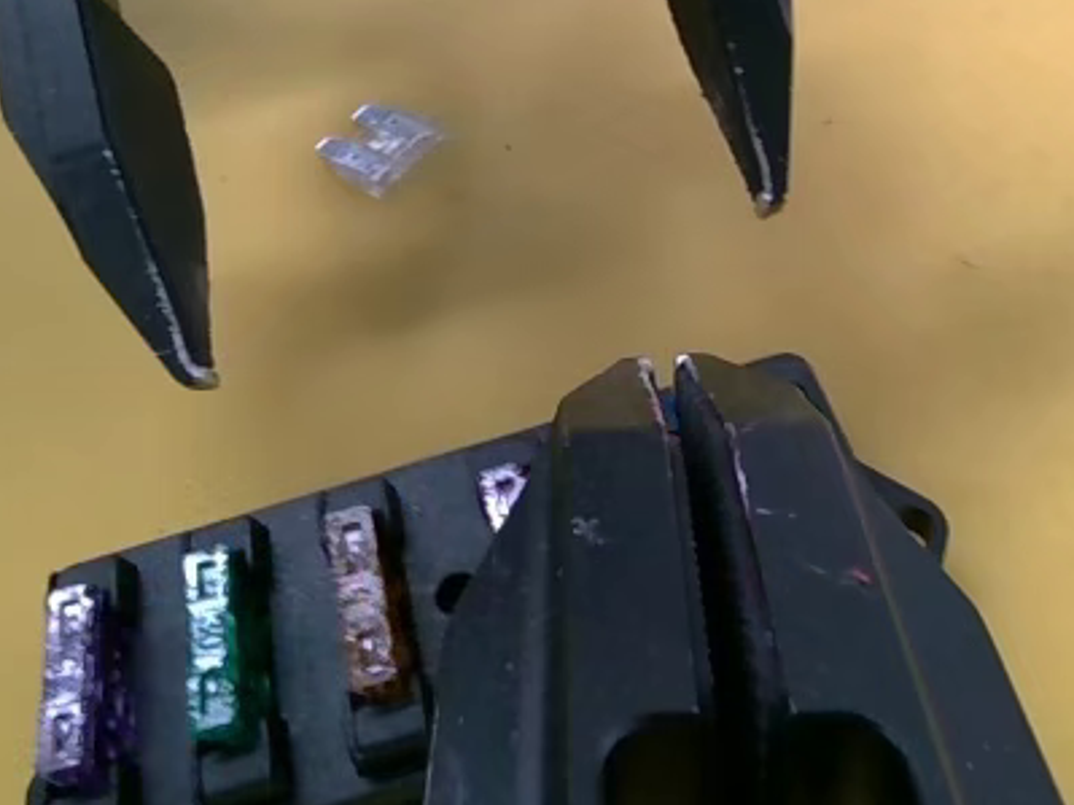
**Grasp planning: width of the pale grey fuse seen at column 378, row 146?**
approx. 1.7 cm

